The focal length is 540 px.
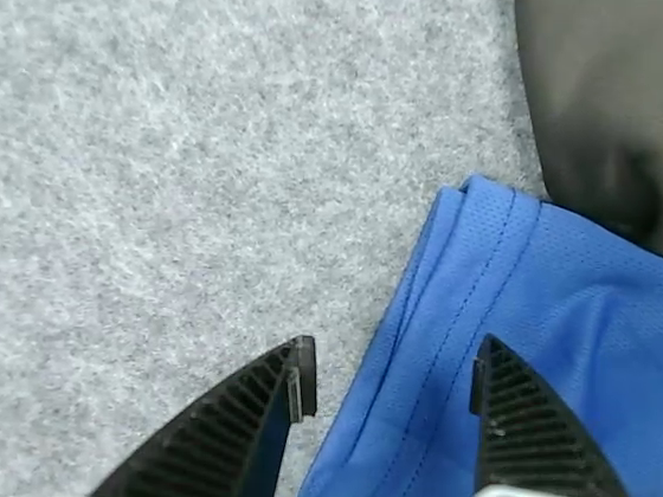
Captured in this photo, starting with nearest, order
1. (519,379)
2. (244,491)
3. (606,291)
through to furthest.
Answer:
(244,491)
(519,379)
(606,291)

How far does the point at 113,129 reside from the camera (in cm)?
14.3

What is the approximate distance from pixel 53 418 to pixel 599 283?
0.152 meters

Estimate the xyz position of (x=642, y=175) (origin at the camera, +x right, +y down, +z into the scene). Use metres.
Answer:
(0.070, -0.016, 0.122)

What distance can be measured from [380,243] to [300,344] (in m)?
0.041

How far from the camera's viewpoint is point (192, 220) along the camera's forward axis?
147mm

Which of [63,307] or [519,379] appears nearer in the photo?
[519,379]

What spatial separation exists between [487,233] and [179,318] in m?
0.086

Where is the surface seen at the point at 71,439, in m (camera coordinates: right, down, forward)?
(-0.075, 0.055, 0.155)

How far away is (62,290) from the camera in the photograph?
5.86 inches

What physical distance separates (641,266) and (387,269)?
0.204 feet

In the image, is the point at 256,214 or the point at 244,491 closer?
the point at 244,491

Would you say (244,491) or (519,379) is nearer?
(244,491)

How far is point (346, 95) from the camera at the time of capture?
5.62 inches

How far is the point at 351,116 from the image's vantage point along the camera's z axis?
0.143 m

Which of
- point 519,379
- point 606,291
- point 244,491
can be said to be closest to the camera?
point 244,491

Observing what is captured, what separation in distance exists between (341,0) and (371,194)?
0.050 meters

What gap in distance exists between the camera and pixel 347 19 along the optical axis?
5.52 inches

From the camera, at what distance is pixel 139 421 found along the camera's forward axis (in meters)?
0.155

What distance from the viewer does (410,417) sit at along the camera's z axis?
0.461 feet

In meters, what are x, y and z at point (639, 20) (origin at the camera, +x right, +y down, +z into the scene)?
(0.068, -0.050, 0.119)

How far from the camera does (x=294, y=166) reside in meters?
0.145

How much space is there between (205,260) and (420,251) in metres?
0.059
